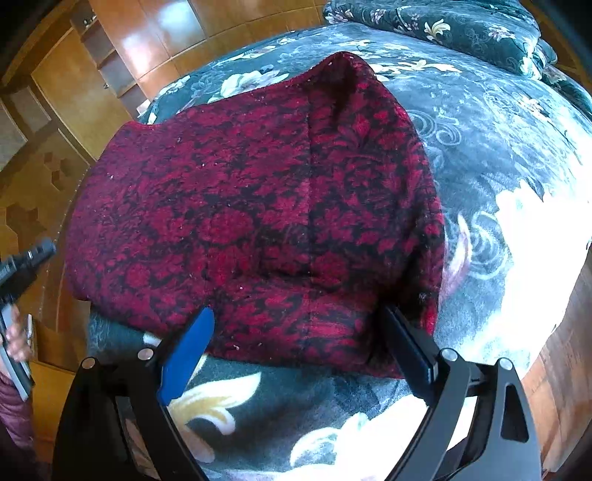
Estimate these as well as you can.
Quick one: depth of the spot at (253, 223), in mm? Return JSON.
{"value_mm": 123}

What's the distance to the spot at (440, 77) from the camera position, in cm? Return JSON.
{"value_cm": 26.9}

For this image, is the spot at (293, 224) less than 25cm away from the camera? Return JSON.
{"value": true}

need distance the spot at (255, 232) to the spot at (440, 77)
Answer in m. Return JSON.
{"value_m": 0.453}

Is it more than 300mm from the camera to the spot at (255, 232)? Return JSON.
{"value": false}

